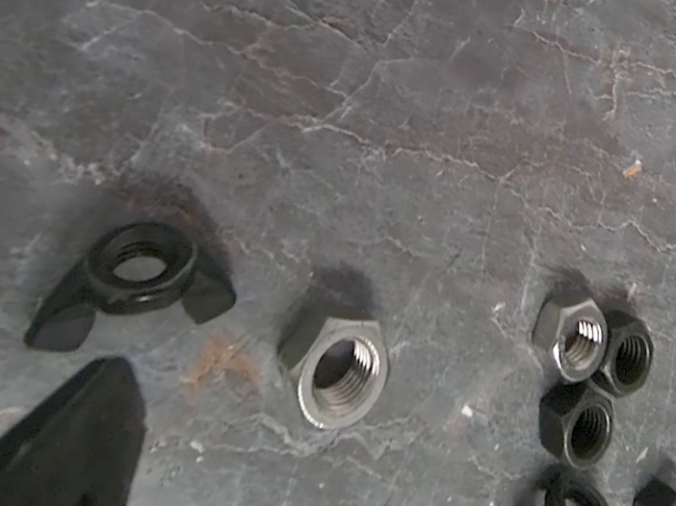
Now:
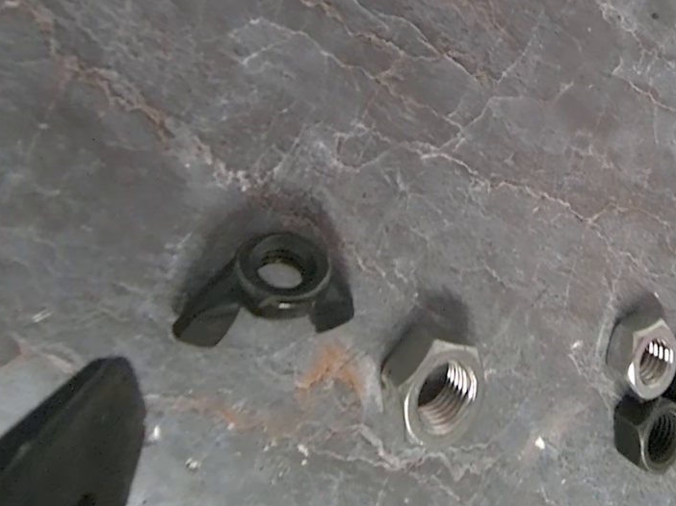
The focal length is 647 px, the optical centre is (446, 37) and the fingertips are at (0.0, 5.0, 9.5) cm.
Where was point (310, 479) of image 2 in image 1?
[207, 476]
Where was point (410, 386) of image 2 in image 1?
[304, 369]
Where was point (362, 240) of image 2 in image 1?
[243, 224]
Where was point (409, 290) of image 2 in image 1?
[303, 269]
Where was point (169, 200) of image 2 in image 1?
[9, 202]
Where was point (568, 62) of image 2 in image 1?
[462, 17]
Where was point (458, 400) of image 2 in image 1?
[363, 377]
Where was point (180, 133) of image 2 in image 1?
[16, 130]
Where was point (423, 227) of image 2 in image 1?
[312, 203]
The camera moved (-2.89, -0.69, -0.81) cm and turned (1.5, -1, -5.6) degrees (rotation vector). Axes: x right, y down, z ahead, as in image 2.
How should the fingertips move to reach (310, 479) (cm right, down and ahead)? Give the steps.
Match in image 1: (207, 476)
Lens distortion: small
Without the rotation = (207, 476) rotated by (-1.5, 1, 5.6) degrees = (173, 473)
Parallax in x = 173 - 310 = -137 px
Pixels from centre = 173 - 446 = -273 px
Depth = (focal length · move right - pixels from centre · move ahead) / parallax = (647 · (-2.89) - (-273) · (-0.81)) / (-137) = (-1869.83 - 221.13) / (-137) = -2090.96 / (-137) = 15.3 cm
Right of the camera ≈ -3.2 cm
Down from the camera ≈ 9.8 cm
Offset = (right, down, depth) - fingertips = (-3.2, 9.8, 15.3) - (0.0, 5.0, 9.5) = (-3.2, 4.8, 5.8) cm
Between the fingers? no
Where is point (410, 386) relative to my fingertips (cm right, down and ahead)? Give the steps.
Match in image 1: (304, 369)
Lens distortion: small
Without the rotation = (304, 369) rotated by (-1.5, 1, 5.6) degrees = (281, 374)
Parallax in x = 281 - 410 = -129 px
Pixels from centre = 281 - 446 = -165 px
Depth = (focal length · move right - pixels from centre · move ahead) / parallax = (647 · (-2.89) - (-165) · (-0.81)) / (-129) = (-1869.83 - 133.65) / (-129) = -2003.48 / (-129) = 15.5 cm
Right of the camera ≈ -0.9 cm
Down from the camera ≈ 7.9 cm
Offset = (right, down, depth) - fingertips = (-0.9, 7.9, 15.5) - (0.0, 5.0, 9.5) = (-0.9, 2.9, 6.0) cm
Between the fingers? no
